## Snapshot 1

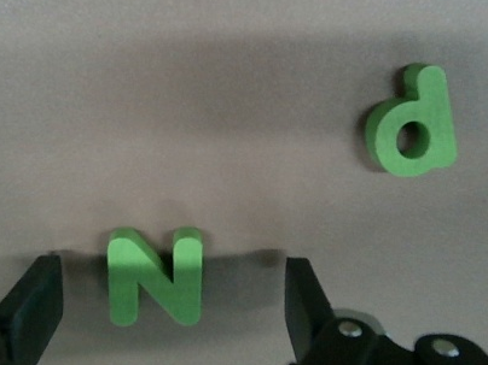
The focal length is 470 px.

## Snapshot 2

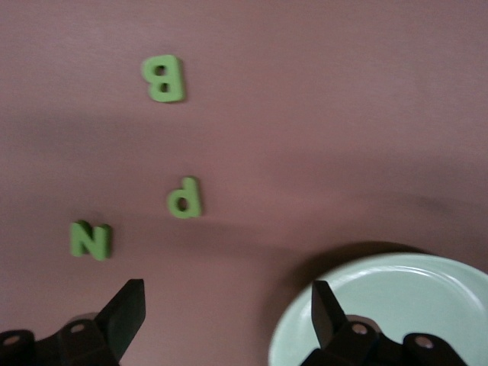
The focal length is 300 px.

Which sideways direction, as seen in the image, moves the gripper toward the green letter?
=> left
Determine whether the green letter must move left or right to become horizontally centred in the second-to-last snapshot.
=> right
